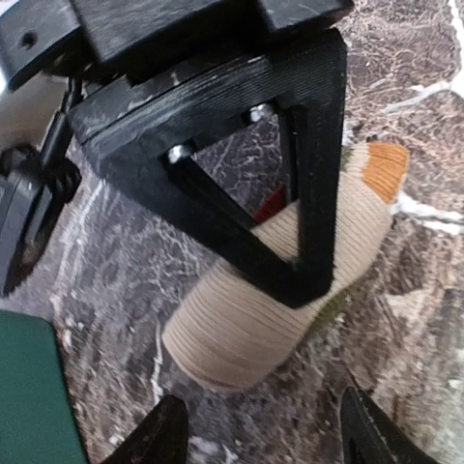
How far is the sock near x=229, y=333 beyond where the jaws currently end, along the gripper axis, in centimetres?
1.9 cm.
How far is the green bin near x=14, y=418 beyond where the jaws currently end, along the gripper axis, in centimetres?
2.0 cm.
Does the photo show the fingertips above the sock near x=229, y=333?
No.
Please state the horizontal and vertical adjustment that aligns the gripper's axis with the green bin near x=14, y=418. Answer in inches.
Left by 5.8 in; down by 2.8 in.
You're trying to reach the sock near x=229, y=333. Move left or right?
Left.
